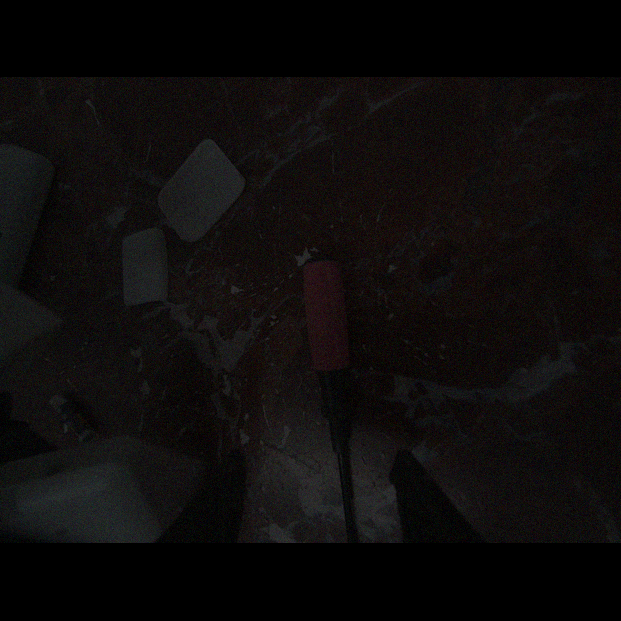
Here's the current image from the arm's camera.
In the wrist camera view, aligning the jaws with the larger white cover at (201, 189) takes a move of 74 millimetres to the left and 77 millimetres up.
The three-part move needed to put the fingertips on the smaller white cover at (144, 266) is 119 millimetres to the left, 31 millimetres up and 119 millimetres forward.
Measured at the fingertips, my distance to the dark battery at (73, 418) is 205 millimetres.
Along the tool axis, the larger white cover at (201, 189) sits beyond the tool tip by 130 millimetres.
